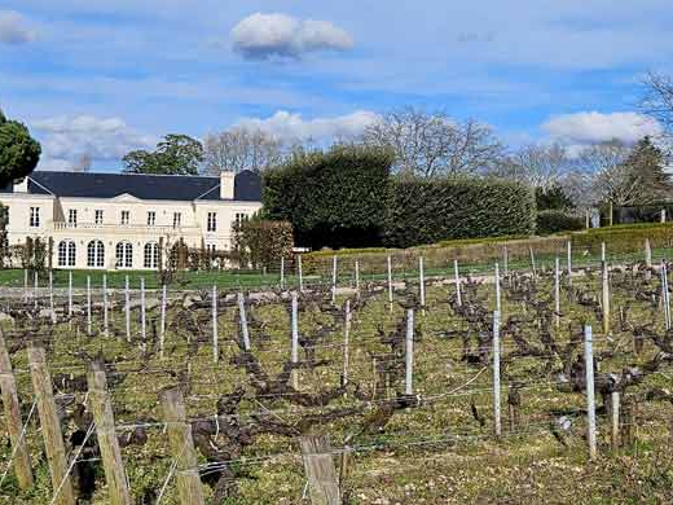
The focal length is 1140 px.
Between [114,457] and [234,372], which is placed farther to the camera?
[234,372]

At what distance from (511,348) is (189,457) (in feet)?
29.0

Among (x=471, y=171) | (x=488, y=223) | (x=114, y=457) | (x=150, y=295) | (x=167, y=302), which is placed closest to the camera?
(x=114, y=457)

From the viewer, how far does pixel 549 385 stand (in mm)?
11155

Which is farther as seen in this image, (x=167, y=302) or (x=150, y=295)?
(x=150, y=295)

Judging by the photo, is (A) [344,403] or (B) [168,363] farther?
(B) [168,363]

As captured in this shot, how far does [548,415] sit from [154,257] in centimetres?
4105

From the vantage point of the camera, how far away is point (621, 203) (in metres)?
63.6

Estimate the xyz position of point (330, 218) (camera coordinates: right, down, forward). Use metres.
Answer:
(-0.21, -1.26, 41.88)

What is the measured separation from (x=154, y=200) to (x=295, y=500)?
55.3 metres

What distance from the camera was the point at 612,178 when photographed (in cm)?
6955

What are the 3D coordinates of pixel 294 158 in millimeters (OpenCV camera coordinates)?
(-1616, -3607, 43702)

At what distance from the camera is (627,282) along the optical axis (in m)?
20.7

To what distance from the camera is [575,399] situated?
10.4 m

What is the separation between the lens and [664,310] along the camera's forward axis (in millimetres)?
16899

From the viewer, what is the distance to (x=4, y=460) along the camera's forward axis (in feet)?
28.9

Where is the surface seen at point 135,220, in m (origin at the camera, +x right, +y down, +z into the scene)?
(-10.86, -1.71, 61.43)

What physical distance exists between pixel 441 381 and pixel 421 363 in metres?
1.20

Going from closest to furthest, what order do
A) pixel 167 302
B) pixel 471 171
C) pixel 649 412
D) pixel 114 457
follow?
pixel 114 457 → pixel 649 412 → pixel 167 302 → pixel 471 171

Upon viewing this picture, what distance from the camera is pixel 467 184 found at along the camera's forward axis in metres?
45.6

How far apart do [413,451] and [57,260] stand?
43.4 metres

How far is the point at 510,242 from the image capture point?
39234mm

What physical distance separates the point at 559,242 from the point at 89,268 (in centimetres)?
2022
